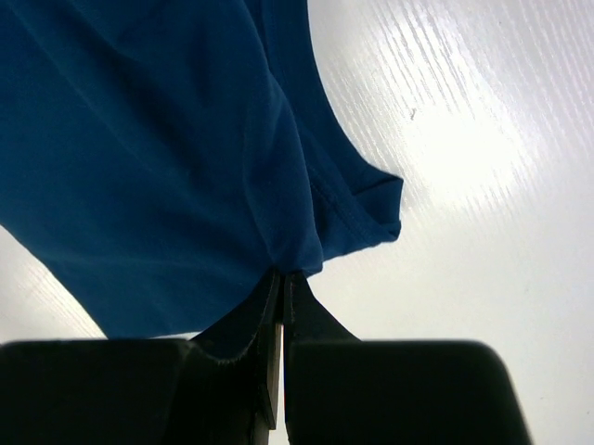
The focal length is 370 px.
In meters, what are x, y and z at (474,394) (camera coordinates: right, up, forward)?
(0.015, -0.014, 0.030)

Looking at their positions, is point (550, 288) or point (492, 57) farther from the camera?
point (550, 288)

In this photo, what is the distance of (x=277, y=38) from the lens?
180mm

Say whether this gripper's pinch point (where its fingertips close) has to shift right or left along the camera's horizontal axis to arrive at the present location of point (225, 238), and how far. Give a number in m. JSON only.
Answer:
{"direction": "left", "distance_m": 0.034}

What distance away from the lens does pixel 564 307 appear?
0.241 meters

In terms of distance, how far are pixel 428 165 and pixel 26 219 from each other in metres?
0.245

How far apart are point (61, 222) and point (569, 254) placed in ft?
1.026

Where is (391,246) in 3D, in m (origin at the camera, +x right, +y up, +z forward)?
(0.059, -0.013, 0.233)

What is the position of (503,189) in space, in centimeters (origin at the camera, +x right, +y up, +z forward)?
(12.0, 2.1, 21.4)

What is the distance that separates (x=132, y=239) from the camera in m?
0.212

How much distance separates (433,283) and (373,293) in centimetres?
4.0

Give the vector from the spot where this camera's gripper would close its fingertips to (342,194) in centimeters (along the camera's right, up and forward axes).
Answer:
(3.0, 3.7, 5.7)

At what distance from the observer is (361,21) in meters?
0.187

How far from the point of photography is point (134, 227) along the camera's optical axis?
0.210 metres

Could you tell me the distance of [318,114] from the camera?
0.197m

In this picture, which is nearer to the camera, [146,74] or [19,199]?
[146,74]

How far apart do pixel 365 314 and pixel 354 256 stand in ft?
0.152

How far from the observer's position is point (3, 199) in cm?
21.7

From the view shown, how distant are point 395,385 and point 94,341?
0.091ft

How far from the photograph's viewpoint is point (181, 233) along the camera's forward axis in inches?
8.12

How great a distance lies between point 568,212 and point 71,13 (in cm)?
28.0

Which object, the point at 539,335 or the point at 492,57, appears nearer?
the point at 492,57

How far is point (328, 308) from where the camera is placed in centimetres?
25.5

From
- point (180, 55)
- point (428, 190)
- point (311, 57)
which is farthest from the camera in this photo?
point (428, 190)

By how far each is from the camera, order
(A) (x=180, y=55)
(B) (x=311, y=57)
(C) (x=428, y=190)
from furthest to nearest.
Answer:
(C) (x=428, y=190)
(B) (x=311, y=57)
(A) (x=180, y=55)

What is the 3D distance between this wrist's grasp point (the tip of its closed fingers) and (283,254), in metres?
0.007

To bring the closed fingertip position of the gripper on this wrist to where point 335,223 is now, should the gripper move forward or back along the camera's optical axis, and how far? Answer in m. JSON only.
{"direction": "forward", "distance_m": 0.059}
